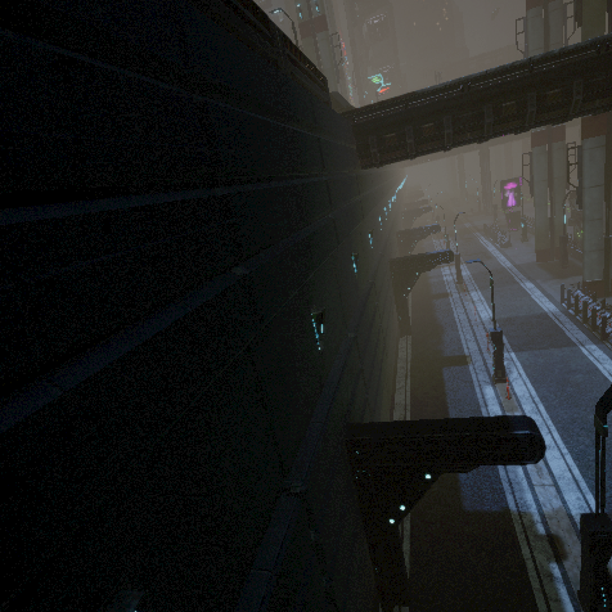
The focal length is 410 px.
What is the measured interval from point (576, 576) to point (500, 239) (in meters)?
38.8

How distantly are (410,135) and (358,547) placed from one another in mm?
13747

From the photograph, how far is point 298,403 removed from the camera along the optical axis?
6.60 meters

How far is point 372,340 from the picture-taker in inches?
553

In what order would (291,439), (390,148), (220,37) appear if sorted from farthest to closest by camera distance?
1. (390,148)
2. (291,439)
3. (220,37)

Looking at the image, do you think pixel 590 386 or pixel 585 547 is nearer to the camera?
pixel 585 547

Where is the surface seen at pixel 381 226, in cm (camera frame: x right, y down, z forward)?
(454, -472, 2551)

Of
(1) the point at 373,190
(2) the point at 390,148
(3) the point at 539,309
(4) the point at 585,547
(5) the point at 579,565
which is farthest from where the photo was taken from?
(3) the point at 539,309

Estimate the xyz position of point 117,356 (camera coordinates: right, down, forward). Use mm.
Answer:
(-1246, 341, 2669)

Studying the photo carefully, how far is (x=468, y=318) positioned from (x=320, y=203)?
2062cm

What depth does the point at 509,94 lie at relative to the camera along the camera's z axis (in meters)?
14.8

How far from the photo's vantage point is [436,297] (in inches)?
1277

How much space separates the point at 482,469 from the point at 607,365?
29.3 feet

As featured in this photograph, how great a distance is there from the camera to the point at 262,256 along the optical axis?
5.61 metres

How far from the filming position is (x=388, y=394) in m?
18.4

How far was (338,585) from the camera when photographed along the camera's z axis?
21.5 ft

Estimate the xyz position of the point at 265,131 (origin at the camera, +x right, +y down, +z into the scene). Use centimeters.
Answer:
(-60, -255, 626)

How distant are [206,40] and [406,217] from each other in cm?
5049

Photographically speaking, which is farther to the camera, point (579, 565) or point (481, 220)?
point (481, 220)

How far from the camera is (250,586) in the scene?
4.26 metres

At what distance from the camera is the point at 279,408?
5777mm

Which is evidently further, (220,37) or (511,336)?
(511,336)

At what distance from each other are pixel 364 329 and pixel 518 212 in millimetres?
45420
